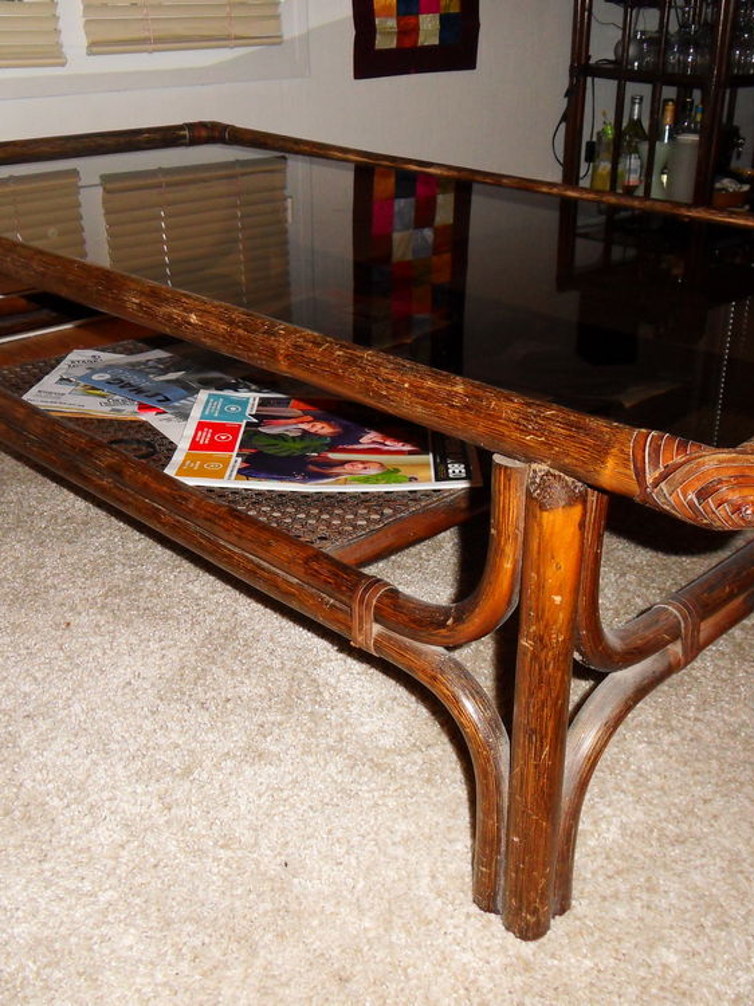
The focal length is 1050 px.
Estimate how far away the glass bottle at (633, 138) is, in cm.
338.0
